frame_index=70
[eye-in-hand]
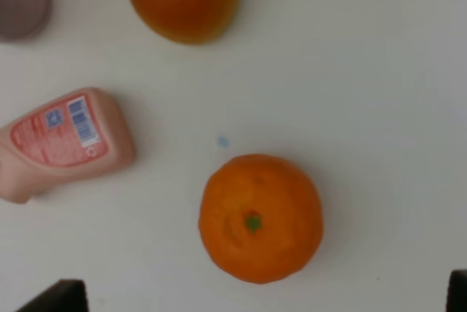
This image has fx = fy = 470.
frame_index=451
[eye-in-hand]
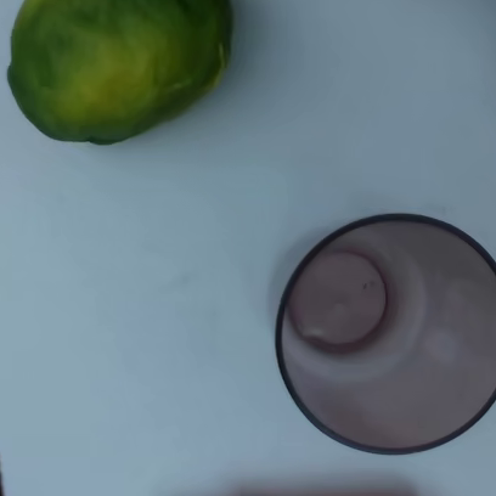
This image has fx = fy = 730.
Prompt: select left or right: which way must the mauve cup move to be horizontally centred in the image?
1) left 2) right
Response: 1)

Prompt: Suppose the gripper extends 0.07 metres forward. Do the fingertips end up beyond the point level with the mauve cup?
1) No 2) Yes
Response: 1)

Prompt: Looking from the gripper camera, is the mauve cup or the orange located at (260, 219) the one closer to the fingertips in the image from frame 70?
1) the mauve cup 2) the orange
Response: 2)

